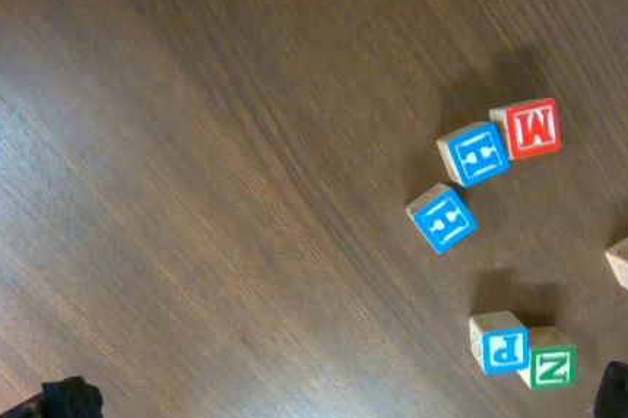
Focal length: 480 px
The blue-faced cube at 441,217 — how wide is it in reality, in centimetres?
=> About 2.9 centimetres across.
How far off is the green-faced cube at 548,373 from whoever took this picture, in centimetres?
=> 31.4 centimetres, roughly.
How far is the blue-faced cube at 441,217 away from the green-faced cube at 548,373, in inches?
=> 5.2 inches or so.
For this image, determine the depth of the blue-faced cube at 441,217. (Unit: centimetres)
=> Around 29.0 centimetres.
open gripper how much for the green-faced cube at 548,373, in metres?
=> 0.030 metres
